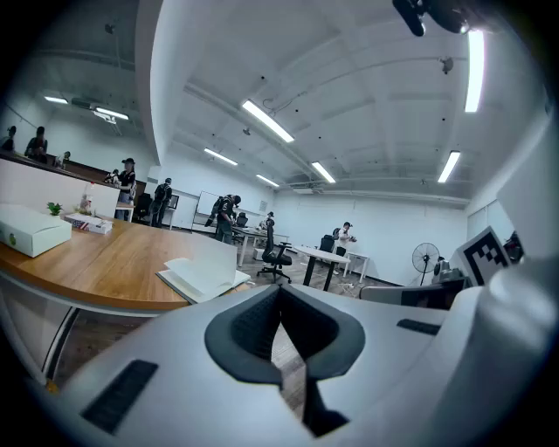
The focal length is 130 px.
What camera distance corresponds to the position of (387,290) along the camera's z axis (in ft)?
0.368

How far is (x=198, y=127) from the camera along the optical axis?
125.64 inches

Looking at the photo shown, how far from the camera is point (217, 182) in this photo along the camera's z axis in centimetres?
494.5

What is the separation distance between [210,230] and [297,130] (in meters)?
4.569

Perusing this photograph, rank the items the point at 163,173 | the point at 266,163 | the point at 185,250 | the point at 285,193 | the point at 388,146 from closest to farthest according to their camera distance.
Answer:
1. the point at 185,250
2. the point at 388,146
3. the point at 163,173
4. the point at 266,163
5. the point at 285,193

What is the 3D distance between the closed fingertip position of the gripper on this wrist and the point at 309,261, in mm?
2135

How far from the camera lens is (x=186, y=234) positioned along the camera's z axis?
993mm

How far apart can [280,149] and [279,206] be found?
10.502ft

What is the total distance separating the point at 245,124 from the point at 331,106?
2.020 metres

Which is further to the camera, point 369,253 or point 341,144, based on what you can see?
point 369,253

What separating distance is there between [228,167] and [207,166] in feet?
2.900

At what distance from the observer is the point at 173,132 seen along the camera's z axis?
304.4 cm

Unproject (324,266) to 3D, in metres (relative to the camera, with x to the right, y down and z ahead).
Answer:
(1.542, 1.573, 4.123)

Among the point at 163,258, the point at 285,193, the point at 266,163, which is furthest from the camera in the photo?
the point at 285,193

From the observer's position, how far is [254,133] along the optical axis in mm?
3135

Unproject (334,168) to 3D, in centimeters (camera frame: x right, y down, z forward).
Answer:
(207.5, -189.4, 442.8)

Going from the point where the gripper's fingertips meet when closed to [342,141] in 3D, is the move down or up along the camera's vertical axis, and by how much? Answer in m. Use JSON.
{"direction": "up", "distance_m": 2.211}

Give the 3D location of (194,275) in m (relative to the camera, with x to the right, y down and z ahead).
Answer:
(-0.265, 0.177, 0.358)

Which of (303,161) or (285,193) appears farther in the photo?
(285,193)

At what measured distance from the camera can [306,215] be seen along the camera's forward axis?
5.529 m

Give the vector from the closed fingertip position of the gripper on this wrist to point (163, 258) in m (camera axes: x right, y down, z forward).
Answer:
(-0.462, 0.103, 0.306)

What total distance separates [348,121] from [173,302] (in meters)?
3.833

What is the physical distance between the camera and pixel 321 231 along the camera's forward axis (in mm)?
4930

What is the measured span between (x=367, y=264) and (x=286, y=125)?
4.789 metres

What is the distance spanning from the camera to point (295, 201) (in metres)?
6.059

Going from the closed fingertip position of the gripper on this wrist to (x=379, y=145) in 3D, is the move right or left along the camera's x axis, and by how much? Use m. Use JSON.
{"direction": "right", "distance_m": 2.747}
